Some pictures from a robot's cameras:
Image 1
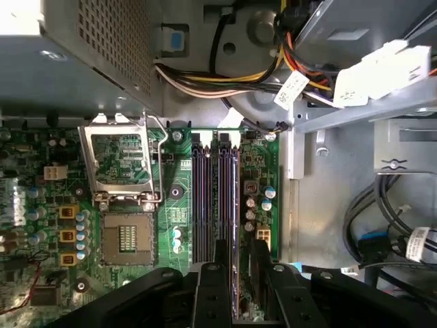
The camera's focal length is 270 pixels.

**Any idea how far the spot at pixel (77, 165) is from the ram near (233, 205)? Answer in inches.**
4.9 inches.

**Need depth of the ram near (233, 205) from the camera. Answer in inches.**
7.8 inches.

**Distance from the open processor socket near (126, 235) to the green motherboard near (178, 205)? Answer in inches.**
1.8 inches.

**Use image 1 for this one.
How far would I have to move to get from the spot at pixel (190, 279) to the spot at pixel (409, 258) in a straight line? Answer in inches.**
6.3 inches.

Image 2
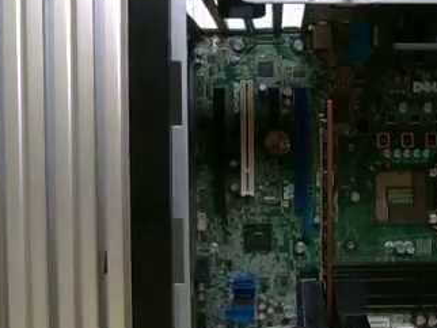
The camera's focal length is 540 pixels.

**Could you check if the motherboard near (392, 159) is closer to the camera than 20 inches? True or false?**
True.

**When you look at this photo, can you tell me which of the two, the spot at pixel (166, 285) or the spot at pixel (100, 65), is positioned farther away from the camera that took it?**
The spot at pixel (100, 65).

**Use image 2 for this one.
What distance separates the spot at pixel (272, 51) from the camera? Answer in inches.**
15.9 inches.

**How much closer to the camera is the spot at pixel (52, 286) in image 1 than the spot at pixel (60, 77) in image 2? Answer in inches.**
8.9 inches.

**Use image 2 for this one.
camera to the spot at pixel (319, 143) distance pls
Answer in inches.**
15.7 inches.

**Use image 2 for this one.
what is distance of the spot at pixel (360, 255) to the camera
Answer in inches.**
16.0 inches.

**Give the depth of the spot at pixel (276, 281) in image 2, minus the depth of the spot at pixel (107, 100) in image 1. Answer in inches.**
10.7 inches.

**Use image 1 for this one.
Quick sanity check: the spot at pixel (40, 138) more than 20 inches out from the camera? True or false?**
False.

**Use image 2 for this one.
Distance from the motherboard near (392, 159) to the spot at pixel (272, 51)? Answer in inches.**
4.9 inches.

